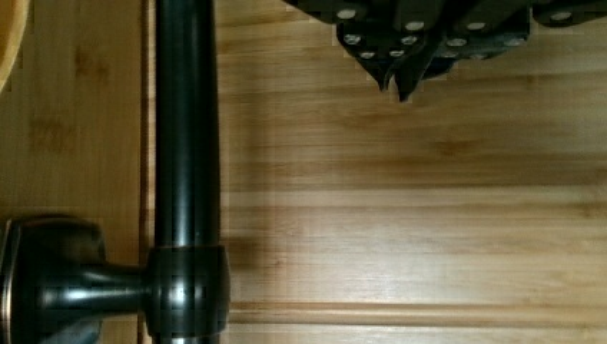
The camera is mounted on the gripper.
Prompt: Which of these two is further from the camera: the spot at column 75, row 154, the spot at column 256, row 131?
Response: The spot at column 256, row 131.

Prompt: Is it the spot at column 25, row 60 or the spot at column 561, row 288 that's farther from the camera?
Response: The spot at column 561, row 288.

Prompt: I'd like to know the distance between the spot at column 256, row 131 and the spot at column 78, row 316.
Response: 11.6 cm.

